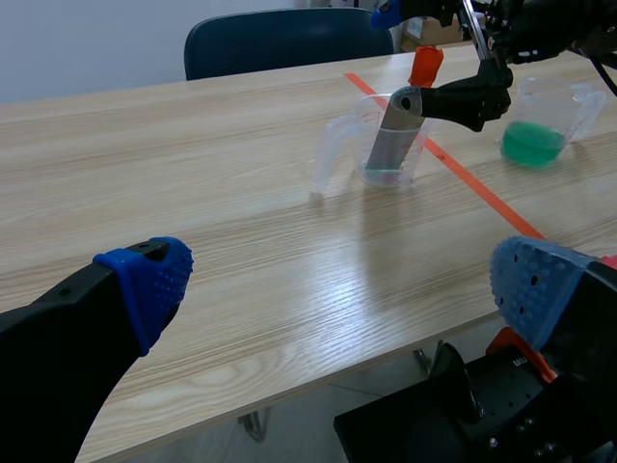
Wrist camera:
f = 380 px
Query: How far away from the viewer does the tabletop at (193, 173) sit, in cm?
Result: 47.9 centimetres
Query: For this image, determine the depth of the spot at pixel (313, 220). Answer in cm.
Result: 42.2 centimetres
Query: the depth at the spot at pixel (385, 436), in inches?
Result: 19.1 inches
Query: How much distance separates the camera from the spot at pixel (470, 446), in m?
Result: 0.467 metres
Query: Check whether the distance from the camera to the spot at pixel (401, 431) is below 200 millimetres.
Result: no
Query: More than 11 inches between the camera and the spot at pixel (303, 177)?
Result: yes
